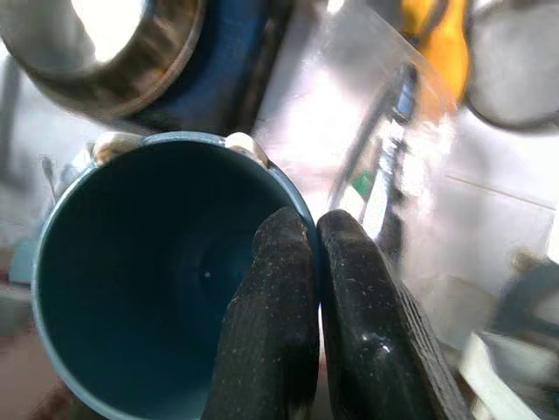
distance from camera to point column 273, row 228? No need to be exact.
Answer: around 8 cm
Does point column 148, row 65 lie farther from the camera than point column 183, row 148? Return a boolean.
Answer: true
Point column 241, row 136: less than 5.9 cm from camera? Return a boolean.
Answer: false
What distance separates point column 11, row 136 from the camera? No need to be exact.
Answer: around 51 cm
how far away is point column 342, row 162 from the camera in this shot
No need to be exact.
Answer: around 48 cm
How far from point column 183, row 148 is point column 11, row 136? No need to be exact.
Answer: around 55 cm
